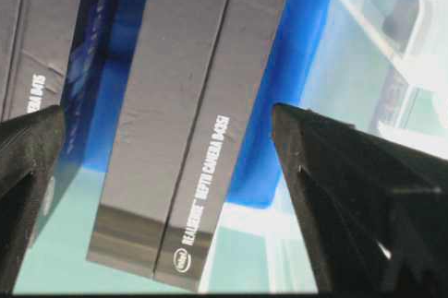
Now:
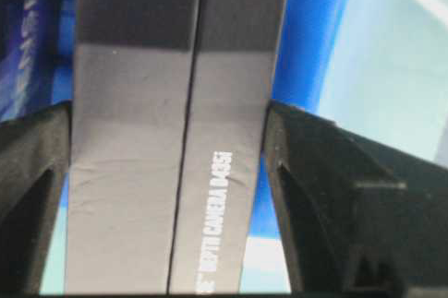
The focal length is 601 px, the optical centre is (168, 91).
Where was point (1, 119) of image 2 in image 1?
[76, 85]
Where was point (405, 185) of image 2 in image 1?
on the gripper
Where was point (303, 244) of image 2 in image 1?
on the gripper
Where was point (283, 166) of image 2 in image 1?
on the gripper
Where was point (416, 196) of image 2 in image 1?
on the gripper
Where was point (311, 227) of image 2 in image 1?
on the gripper
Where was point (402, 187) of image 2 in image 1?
on the gripper
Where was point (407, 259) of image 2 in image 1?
on the gripper
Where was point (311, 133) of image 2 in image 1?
on the gripper
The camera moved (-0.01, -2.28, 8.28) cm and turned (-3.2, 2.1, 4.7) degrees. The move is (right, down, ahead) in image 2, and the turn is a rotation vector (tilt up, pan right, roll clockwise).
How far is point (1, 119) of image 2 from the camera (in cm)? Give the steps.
Match in image 1: (76, 85)
Lens distortion: small
With the camera's turn undone = (76, 85) rotated by (3.2, -2.1, -4.7) degrees = (52, 60)
Shift in y = 60 − 119 = -59 px
Pixels from centre = 60 − 91 = -31 px
Depth = (focal length × move down − pixels from centre × move ahead) / shift = (601 × (-2.28) − (-31) × 8.28) / (-59) = (-1370.28 − (-256.68)) / (-59) = -1113.6 / (-59) = 18.9 cm
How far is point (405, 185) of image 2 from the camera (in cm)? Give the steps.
Match in image 1: it moves with the camera, so can't triangulate
Estimated depth ≈ 9.5 cm
